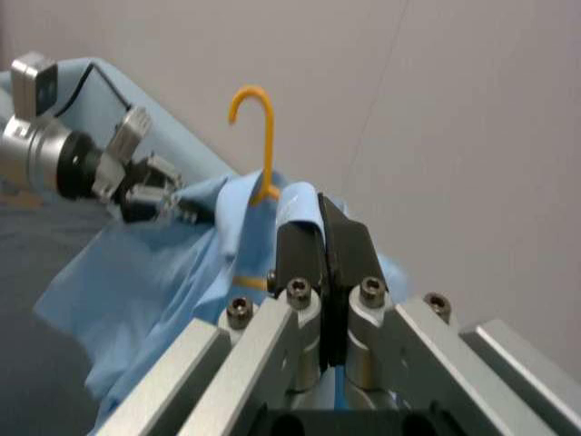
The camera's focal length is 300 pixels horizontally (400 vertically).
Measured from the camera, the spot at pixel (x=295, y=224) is 4.9 inches away.
